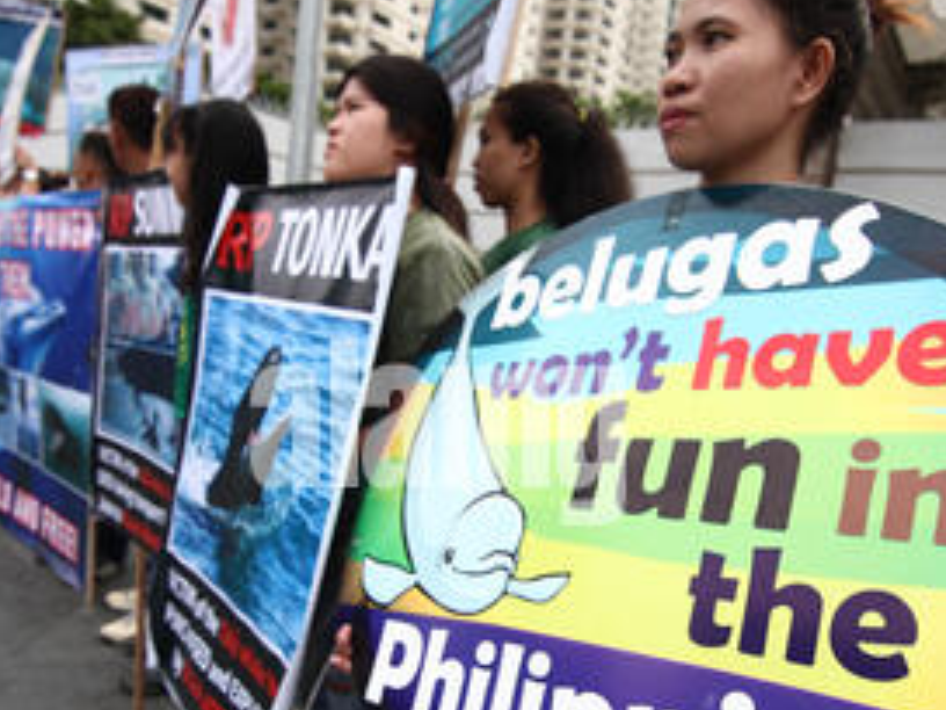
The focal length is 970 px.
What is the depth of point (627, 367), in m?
0.966
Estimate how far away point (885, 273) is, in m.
0.856
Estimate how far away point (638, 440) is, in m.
0.941
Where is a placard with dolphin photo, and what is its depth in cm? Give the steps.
Position in the image: (15, 367)
Edges: (15, 200), (22, 541)
Apparent span = sqrt((22 - 15)^2 + (541 - 200)^2) = 341 px
Real span: about 103.9 cm
Depth = focal length * real span / apparent span = 970 * 103.9 / 341 = 295.6 cm
